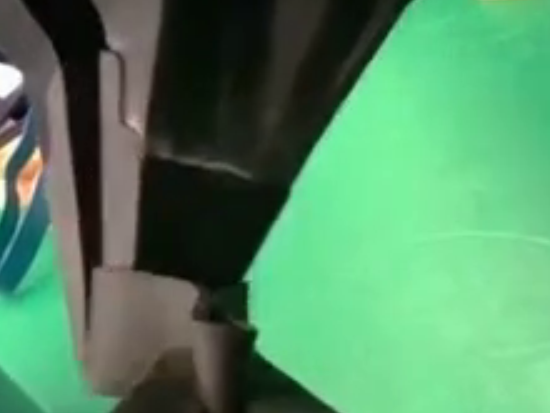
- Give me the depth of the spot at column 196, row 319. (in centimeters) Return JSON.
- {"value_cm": 10.9}
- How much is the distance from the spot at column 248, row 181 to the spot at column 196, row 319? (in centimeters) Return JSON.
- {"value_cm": 2.1}
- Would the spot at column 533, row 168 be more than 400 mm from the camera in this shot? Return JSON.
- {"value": false}
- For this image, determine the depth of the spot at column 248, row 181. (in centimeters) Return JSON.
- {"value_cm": 11.5}
